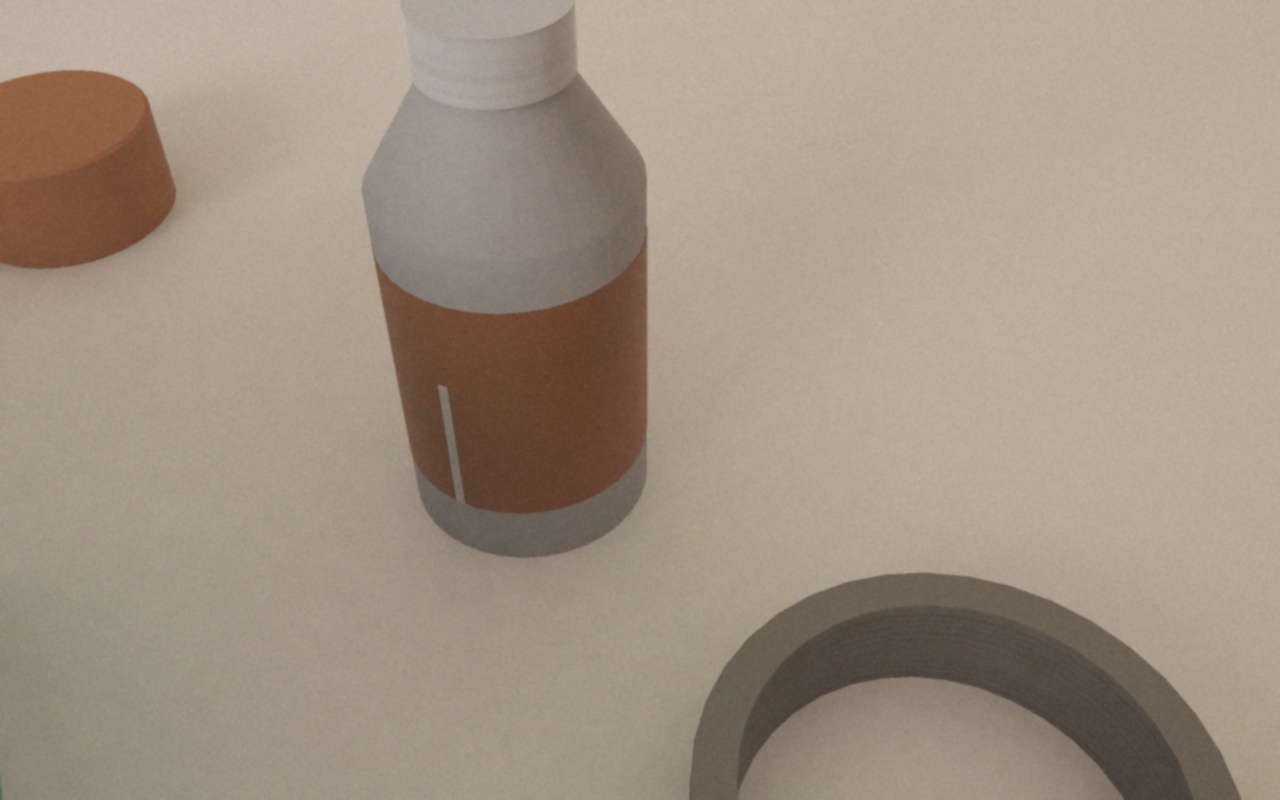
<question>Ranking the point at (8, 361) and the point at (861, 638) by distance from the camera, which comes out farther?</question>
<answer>point at (8, 361)</answer>
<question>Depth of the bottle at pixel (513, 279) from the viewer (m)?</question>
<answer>0.220</answer>
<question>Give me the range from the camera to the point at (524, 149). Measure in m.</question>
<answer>0.214</answer>
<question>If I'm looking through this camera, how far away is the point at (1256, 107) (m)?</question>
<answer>0.411</answer>
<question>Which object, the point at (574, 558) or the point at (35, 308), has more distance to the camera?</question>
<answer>point at (35, 308)</answer>
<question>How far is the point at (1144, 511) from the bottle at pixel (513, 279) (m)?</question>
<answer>0.159</answer>
